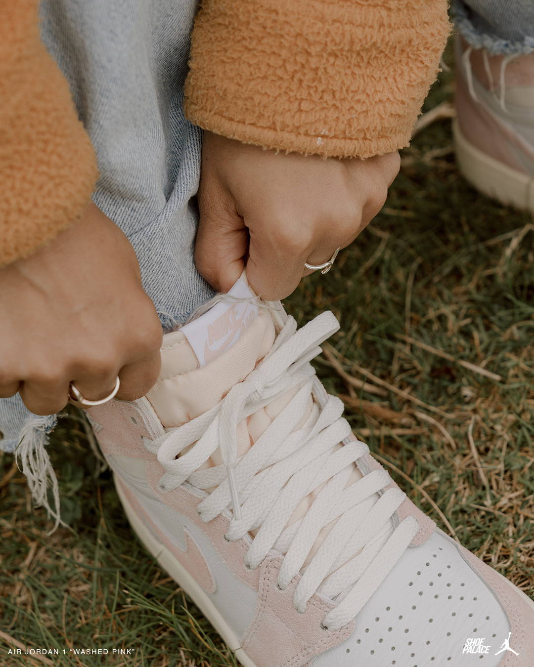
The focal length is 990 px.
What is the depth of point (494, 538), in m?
0.531
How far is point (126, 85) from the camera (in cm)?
40.4
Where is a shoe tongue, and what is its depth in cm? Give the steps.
Position in the image: (210, 356)
Edges: (158, 416), (257, 299)
Size in pixels = √((257 − 158)² + (416 − 299)²) = 153 px
Actual size ≈ 7.2 cm
Distance = focal length × actual size / size in pixels = 990 × 7.2 / 153 = 46.6 cm
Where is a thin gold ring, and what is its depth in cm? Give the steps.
Position in the image: (85, 401)
Edges: (68, 398), (116, 393)
Size in pixels = √((116 − 68)² + (398 − 393)²) = 48 px
Actual size ≈ 2.0 cm
Distance = focal length × actual size / size in pixels = 990 × 2.0 / 48 = 41.2 cm
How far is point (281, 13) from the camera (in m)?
0.407
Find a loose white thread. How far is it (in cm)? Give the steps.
Position in the image: (38, 467)
Edges: (26, 420), (53, 531)
Size in pixels = √((53 − 26)² + (531 − 420)²) = 114 px
Actual size ≈ 5.7 cm
Distance = focal length × actual size / size in pixels = 990 × 5.7 / 114 = 49.5 cm
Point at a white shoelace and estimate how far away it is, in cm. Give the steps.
Position in the image: (293, 480)
Edges: (238, 384), (366, 600)
Size in pixels = √((366 − 238)² + (600 − 384)²) = 251 px
Actual size ≈ 12.0 cm
Distance = focal length × actual size / size in pixels = 990 × 12.0 / 251 = 47.3 cm
